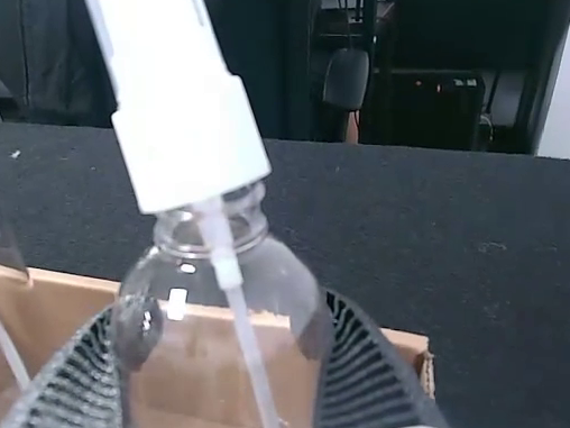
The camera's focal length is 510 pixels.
<question>How far is the surface at (359,41) from where the picture was taken in feet? Roughly is fine.</question>
<answer>4 ft.</answer>
<question>What is the direct line distance between the surface at (558,2) and the surface at (370,165) in feet? Roughly is fine.</question>
<answer>5 ft.</answer>
<question>From the camera, how far is the surface at (558,2) in feet? Roughly is fine.</question>
<answer>5 ft.</answer>
<question>What's the as-the-crow-flies distance from the surface at (359,41) to the surface at (542,26) in feet? Roughly is fine.</question>
<answer>3 ft.</answer>
<question>What's the distance from my viewpoint to the surface at (542,26) in feet? Roughly is fine.</question>
<answer>5 ft.</answer>
<question>Estimate the distance from the camera to the surface at (370,165). Report lengths in feet. Roughly is fine.</question>
<answer>1 ft.</answer>
